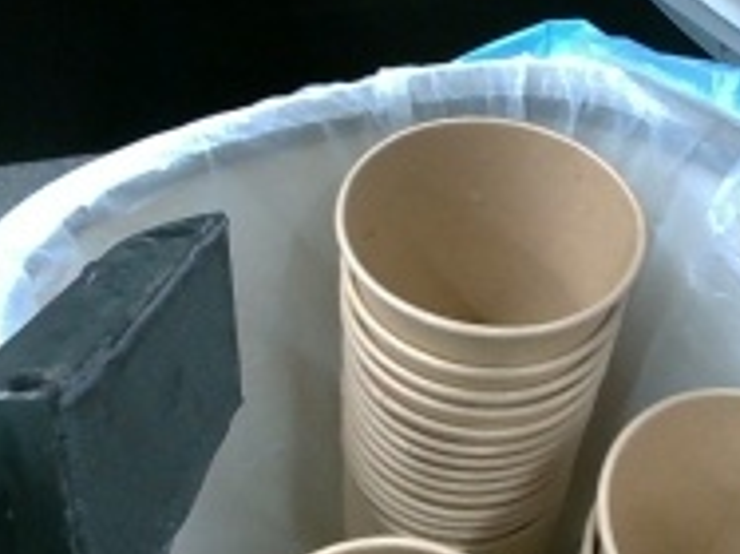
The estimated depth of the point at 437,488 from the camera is 23.5 cm.
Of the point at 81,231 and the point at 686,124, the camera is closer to the point at 81,231.
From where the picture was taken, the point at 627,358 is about 26.3 cm away.
